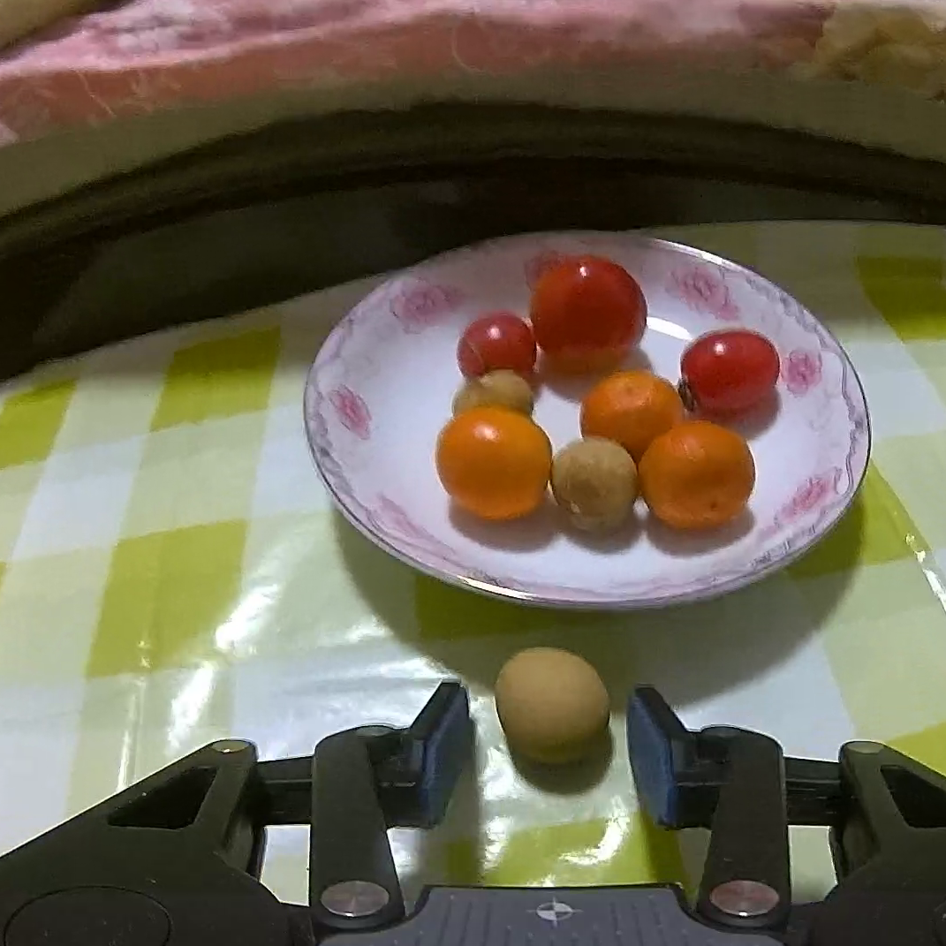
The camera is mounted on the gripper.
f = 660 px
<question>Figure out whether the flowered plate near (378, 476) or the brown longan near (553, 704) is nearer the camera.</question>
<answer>The closer one is the brown longan.</answer>
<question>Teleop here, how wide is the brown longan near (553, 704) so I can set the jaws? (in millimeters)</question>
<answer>Around 27 mm across.</answer>
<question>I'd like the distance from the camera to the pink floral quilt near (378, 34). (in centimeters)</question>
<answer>It's roughly 18.1 cm from the lens.</answer>
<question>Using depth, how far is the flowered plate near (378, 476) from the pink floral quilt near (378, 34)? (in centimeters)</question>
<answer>That's roughly 16.8 cm.</answer>
